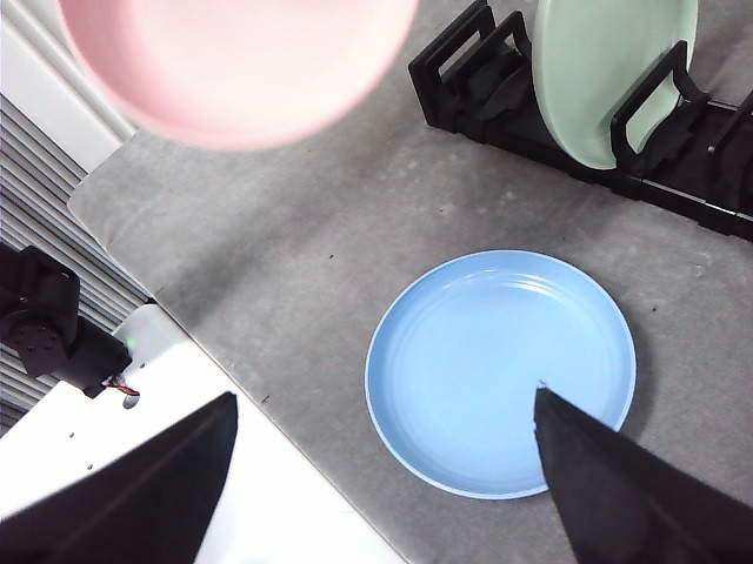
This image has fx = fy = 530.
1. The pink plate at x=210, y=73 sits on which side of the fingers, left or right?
Left for the pink plate at x=210, y=73.
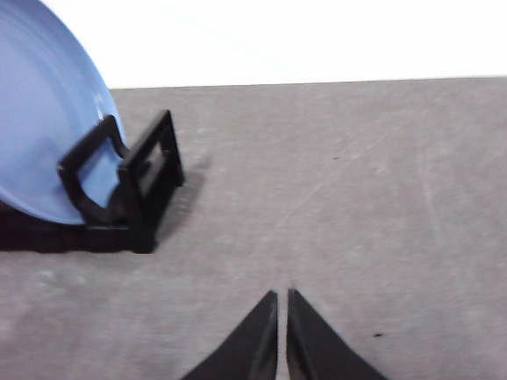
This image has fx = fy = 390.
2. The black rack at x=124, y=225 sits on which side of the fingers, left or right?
Left for the black rack at x=124, y=225.
